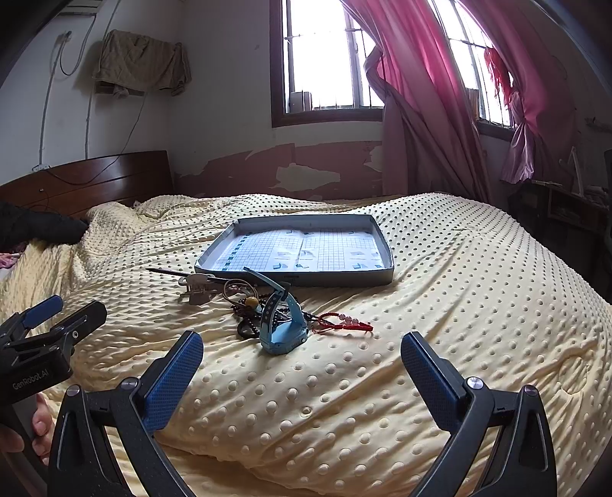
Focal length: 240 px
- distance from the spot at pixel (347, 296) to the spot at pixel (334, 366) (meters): 0.142
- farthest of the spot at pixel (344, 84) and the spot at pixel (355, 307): spot at pixel (344, 84)
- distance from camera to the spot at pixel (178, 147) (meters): 1.435
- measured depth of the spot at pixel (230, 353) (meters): 0.253
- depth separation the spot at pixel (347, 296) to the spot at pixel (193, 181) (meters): 1.170
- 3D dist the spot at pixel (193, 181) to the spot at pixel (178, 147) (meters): 0.315
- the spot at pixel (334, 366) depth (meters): 0.218
